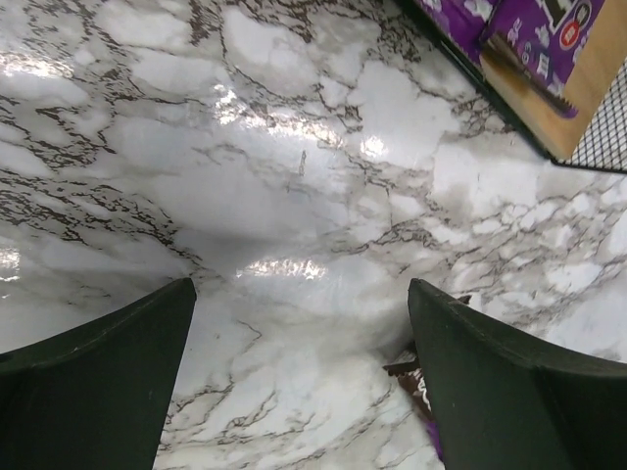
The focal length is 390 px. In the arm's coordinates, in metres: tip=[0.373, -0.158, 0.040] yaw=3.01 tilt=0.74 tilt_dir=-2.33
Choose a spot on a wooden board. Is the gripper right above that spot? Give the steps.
Wooden board: at (603, 54)
Spot straight below the gripper: (275, 268)
Offset right in the picture ≈ 0.185 m
Offset up in the picture ≈ 0.098 m
Picture right, in the arm's axes = (cos(yaw), sin(yaw)) = (cos(3.01), sin(3.01)) = (-0.991, 0.131)
Picture up, in the arm's axes = (-sin(yaw), cos(yaw)) = (-0.131, -0.991)
Move = offset right × picture right + offset up × picture up = 0.185 × (-0.991, 0.131) + 0.098 × (-0.131, -0.991) = (-0.196, -0.073) m
Goal = tip + move = (0.373, -0.158) + (-0.196, -0.073) = (0.177, -0.231) m
Length of the move = √((-0.196)² + (-0.073)²) = 0.209 m
Lined up (within 0.02 m)? 0.209 ≥ 0.02, so no
